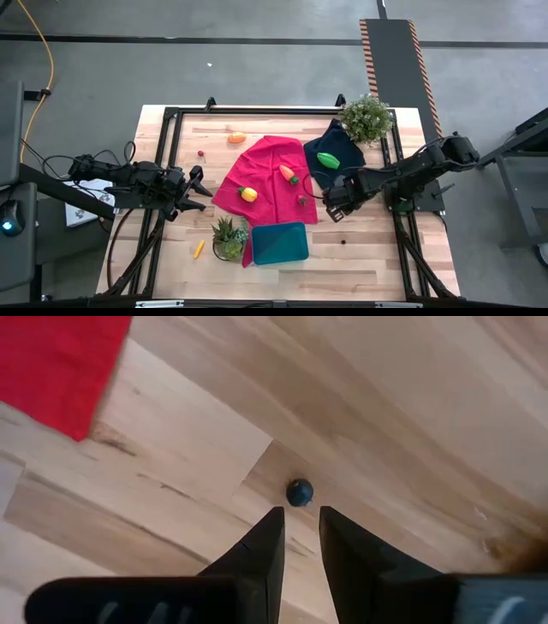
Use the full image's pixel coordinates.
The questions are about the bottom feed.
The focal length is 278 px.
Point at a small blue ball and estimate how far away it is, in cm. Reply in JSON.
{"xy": [299, 492], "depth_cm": 14.7}
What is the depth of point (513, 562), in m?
0.181
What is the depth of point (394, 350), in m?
0.132
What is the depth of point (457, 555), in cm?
17.8
